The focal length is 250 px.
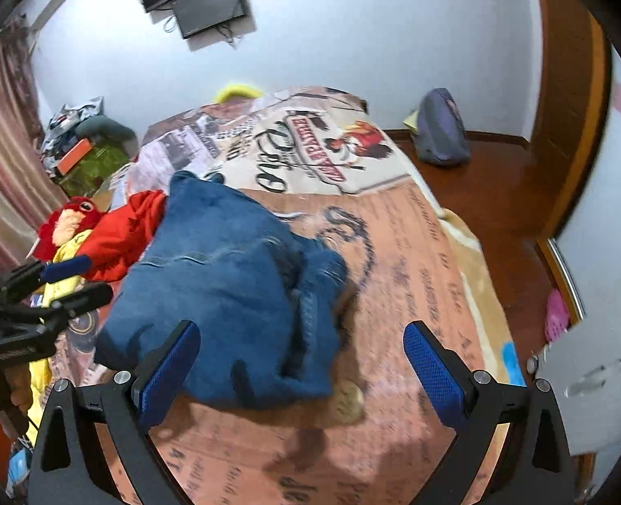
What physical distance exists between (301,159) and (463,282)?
1.328ft

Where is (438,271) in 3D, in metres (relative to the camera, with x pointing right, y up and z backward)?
(0.146, -0.021, -0.259)

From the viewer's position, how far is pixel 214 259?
230 millimetres

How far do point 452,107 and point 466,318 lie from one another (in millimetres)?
1383

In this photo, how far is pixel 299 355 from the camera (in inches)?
7.13

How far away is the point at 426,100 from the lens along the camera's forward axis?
113.7cm

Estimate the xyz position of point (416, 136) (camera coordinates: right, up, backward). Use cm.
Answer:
(62.1, 67.2, -125.5)

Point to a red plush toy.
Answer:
[66,217]

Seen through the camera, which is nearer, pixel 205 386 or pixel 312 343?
pixel 205 386

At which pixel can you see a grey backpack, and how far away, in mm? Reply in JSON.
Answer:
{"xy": [442, 128], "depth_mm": 1114}

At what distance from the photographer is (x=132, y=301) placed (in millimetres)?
194

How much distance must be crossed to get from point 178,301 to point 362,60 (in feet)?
4.886

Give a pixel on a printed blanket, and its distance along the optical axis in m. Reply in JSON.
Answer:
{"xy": [409, 250], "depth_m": 0.288}

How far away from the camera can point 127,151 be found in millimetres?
1441

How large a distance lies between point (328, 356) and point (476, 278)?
0.211m

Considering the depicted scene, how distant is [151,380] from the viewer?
0.201 ft

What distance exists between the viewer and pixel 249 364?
159mm

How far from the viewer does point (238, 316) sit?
7.09 inches

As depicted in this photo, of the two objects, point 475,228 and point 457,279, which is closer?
point 457,279

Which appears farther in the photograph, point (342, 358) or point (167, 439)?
point (342, 358)
